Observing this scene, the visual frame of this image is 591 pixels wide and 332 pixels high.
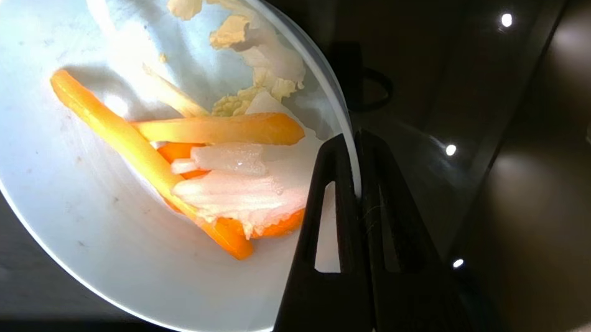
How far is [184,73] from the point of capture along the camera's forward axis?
5.73 inches

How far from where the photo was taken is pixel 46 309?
0.717 ft

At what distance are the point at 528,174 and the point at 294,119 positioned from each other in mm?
146

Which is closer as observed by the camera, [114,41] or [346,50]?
[114,41]

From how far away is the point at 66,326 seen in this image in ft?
0.735

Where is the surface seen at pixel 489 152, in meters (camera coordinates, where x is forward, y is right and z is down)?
(0.202, 0.102, -0.007)

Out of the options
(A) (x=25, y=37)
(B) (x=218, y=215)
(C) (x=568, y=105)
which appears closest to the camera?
(A) (x=25, y=37)

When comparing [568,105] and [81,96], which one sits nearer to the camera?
[81,96]

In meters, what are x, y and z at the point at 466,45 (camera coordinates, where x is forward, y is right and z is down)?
(0.180, 0.080, -0.056)

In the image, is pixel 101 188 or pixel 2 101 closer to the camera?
pixel 2 101

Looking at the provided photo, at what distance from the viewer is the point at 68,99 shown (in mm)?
140

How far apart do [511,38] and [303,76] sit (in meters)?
0.112

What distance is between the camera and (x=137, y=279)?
6.18 inches

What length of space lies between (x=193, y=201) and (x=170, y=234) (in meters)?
0.032

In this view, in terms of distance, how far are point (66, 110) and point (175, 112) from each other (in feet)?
0.128

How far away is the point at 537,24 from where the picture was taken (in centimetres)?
17.7

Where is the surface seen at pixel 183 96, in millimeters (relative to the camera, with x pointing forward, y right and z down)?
(146, -40, -25)

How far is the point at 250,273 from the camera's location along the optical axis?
0.158 meters

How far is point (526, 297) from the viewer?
24.3 centimetres

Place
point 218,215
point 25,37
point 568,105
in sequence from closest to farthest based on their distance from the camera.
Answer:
point 25,37
point 218,215
point 568,105

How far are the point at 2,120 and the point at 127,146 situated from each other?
3.7cm

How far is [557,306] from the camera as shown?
247mm

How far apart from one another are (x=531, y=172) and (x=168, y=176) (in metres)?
0.184
